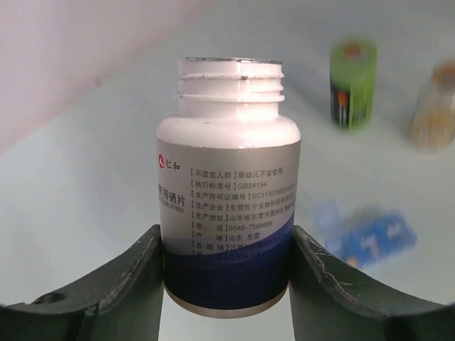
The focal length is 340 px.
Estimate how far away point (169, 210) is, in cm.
11.4
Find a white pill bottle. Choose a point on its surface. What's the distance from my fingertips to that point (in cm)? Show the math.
Where the fingertips would meet: pixel (231, 236), depth ≈ 14.9 cm
White pill bottle: pixel (228, 144), depth ≈ 10.0 cm
Ahead = object depth - fingertip depth = 10.0 - 14.9 = -4.9 cm
Right of the fingertips ≈ 0.0 cm
Down from the fingertips ≈ -3.3 cm
Distance = sqrt(ahead^2 + right^2 + down^2) = sqrt((-4.9)^2 + 0.0^2 + (-3.3)^2) = 5.9 cm
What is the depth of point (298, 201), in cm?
42.2
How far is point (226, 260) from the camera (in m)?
0.11
